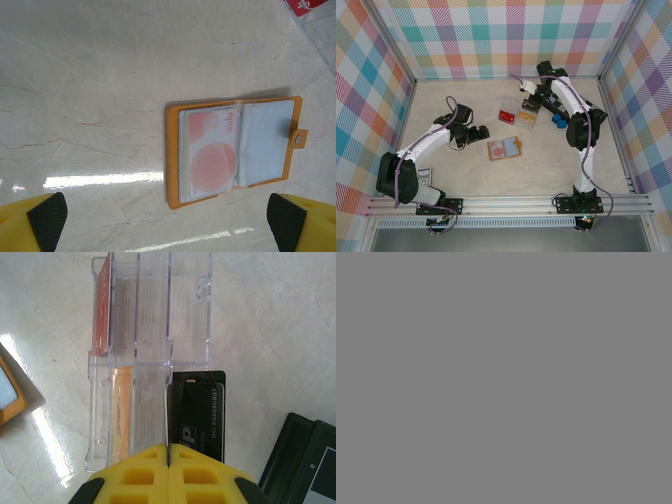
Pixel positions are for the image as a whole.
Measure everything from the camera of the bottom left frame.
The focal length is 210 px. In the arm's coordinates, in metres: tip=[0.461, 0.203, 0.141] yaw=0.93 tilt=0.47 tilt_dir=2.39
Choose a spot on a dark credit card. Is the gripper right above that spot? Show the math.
Dark credit card: at (196, 415)
Going straight down, the gripper lands at: (162, 412)
Gap right in the picture ≈ 0.018 m
Gap up in the picture ≈ 0.015 m
Picture right, in the arm's axes = (cos(yaw), sin(yaw)) = (cos(0.93), sin(0.93)) = (0.598, 0.802)
Picture up, in the arm's axes = (-sin(yaw), cos(yaw)) = (-0.802, 0.598)
Move = gap right × picture right + gap up × picture up = 0.018 × (0.598, 0.802) + 0.015 × (-0.802, 0.598) = (-0.001, 0.023) m
Target = tip + move = (0.461, 0.203) + (-0.001, 0.023) = (0.460, 0.226) m
Length of the move = √((-0.001)² + 0.023²) = 0.023 m
Lined up (within 0.02 m)? 0.023 ≥ 0.02, so no
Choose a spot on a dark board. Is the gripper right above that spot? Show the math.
Dark board: at (304, 457)
Going straight down, the gripper lands at: (162, 412)
Gap right in the picture ≈ 0.122 m
Gap up in the picture ≈ -0.034 m
Picture right, in the arm's axes = (cos(yaw), sin(yaw)) = (cos(0.93), sin(0.93)) = (0.598, 0.802)
Picture up, in the arm's axes = (-sin(yaw), cos(yaw)) = (-0.802, 0.598)
Move = gap right × picture right + gap up × picture up = 0.122 × (0.598, 0.802) + (-0.034) × (-0.802, 0.598) = (0.100, 0.078) m
Target = tip + move = (0.461, 0.203) + (0.100, 0.078) = (0.561, 0.281) m
Length of the move = √(0.100² + 0.078²) = 0.127 m
Lined up (within 0.02 m)? 0.127 ≥ 0.02, so no
